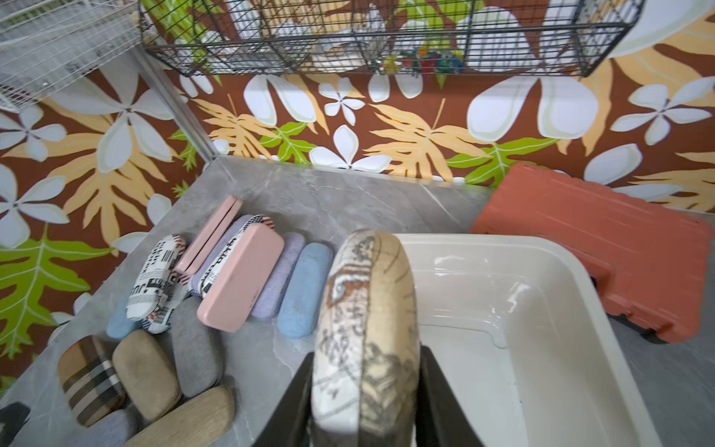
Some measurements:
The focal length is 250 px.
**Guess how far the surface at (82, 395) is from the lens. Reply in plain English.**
Around 38.2 cm.

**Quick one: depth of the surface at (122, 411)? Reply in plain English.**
The surface at (122, 411) sits about 37.1 cm away.

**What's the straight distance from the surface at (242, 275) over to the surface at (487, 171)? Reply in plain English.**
Approximately 50.8 cm.

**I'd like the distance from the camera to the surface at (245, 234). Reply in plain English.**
41.9 cm, roughly.

